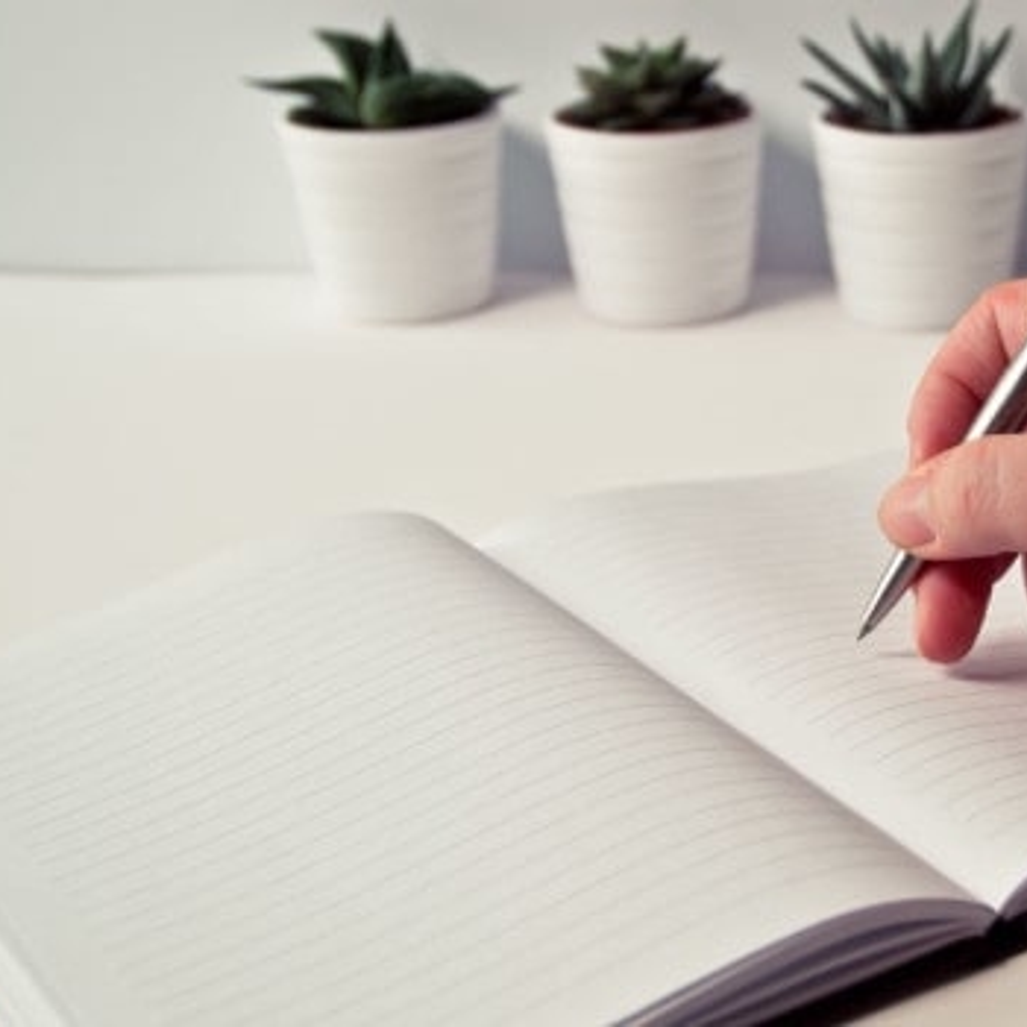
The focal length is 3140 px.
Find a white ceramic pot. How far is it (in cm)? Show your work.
Position in the image: (400, 215)
Edge pixels: (286, 156), (494, 259)
Size in the image = √((494 − 286)² + (259 − 156)²) = 232 px
Actual size ≈ 6.7 cm
Distance = focal length × actual size ÷ size in the image = 3140 × 6.7 ÷ 232 = 90.7 cm
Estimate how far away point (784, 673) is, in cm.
61.3
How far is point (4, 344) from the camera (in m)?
0.900
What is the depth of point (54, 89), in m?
0.954
